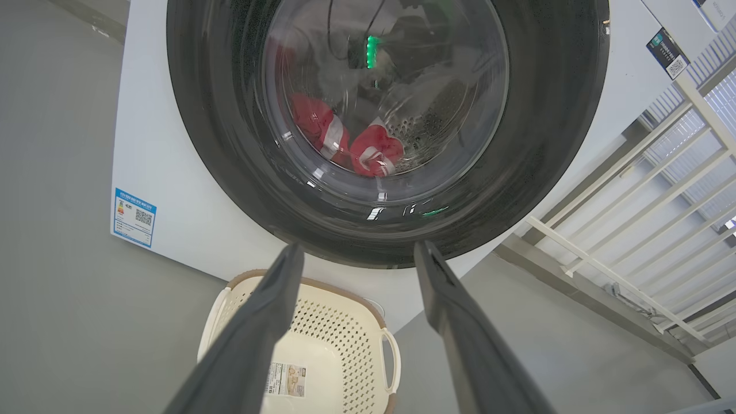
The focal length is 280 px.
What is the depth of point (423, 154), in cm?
43.2
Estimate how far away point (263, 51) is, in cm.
31.9
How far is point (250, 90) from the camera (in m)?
0.330
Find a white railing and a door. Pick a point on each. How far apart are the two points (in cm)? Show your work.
White railing: pixel (671, 192), depth: about 116.2 cm
Door: pixel (218, 144), depth: about 33.8 cm
Difference across the image: about 151.6 cm
Depth difference = 116.2 - 33.8 = 82.4 cm
Straight-line distance = sqrt(difference across the image^2 + depth difference^2) = sqrt(151.6^2 + 82.4^2) = 172.5 cm
